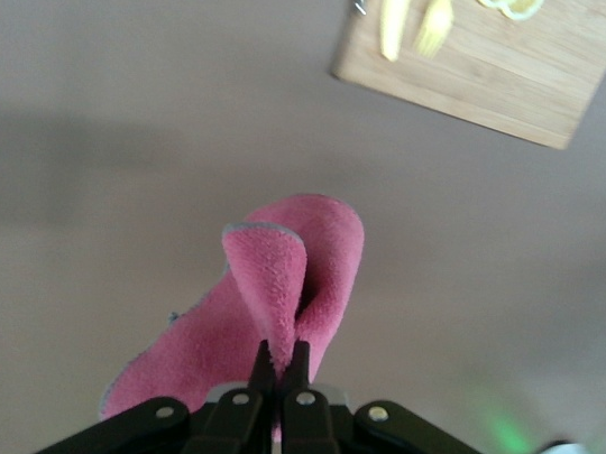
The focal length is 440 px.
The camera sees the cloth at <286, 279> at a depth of 0.157 meters.
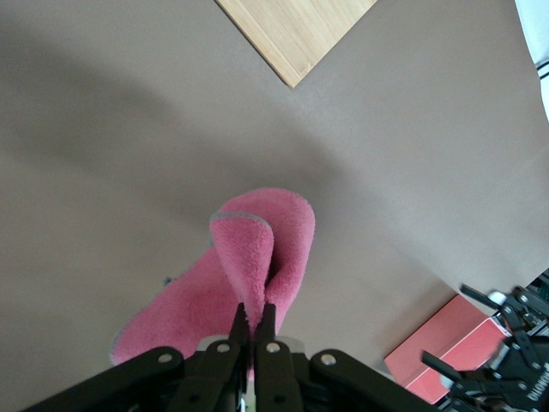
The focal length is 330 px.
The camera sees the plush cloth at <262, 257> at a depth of 0.157 meters.
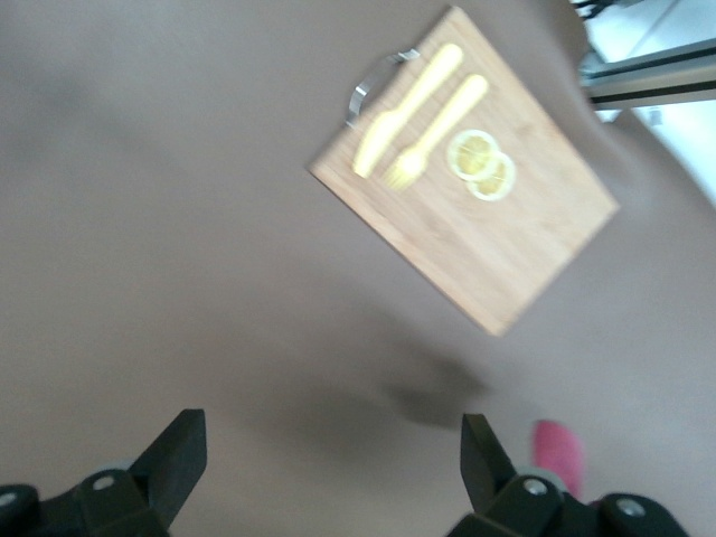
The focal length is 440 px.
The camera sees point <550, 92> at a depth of 0.514 meters.
